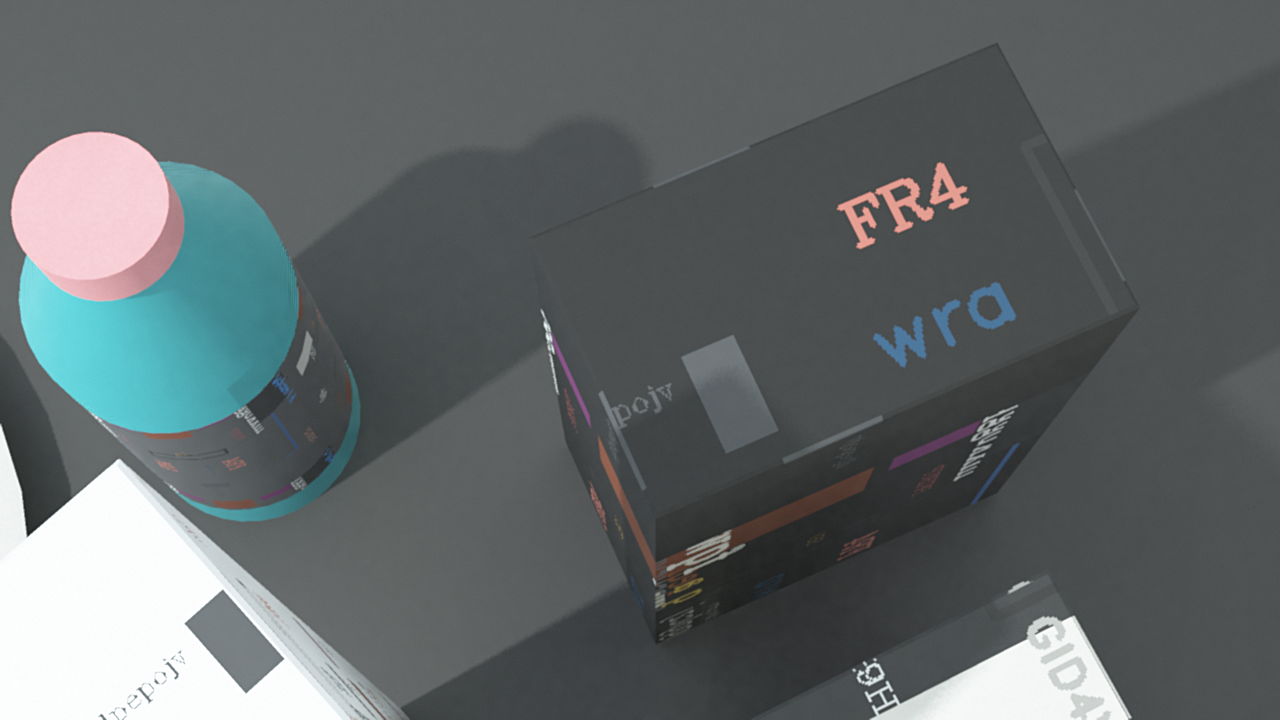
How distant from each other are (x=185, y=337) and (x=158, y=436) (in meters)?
0.04

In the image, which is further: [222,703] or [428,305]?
[428,305]

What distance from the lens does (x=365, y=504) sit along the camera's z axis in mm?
526

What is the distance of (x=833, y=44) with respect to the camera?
562 millimetres

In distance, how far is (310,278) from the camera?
544 mm

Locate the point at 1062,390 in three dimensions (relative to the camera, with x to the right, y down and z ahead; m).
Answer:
(0.089, 0.006, 0.419)

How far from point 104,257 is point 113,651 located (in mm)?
154

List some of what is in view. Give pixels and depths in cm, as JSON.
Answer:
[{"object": "bottle", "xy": [182, 326], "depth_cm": 40.3}]

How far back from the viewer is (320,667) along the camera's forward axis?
0.908 ft

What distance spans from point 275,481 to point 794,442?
17.7 cm

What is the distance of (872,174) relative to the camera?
0.38m

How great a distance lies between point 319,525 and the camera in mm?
525

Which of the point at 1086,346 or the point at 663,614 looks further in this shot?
the point at 663,614

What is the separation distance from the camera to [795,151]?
37.9 centimetres

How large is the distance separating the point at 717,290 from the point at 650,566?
0.07 m

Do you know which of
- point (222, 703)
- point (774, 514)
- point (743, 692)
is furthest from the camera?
point (743, 692)

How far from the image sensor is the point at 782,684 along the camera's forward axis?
20.17 inches

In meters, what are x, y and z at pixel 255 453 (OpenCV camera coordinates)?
(-0.090, 0.022, 0.466)
